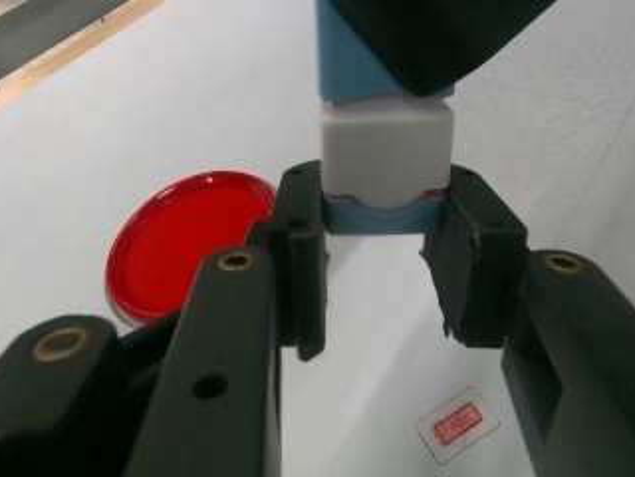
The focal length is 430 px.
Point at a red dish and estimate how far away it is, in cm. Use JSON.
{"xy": [185, 243], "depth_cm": 17.9}
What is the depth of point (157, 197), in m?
0.195
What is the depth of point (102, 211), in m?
0.225
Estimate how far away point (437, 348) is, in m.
0.143
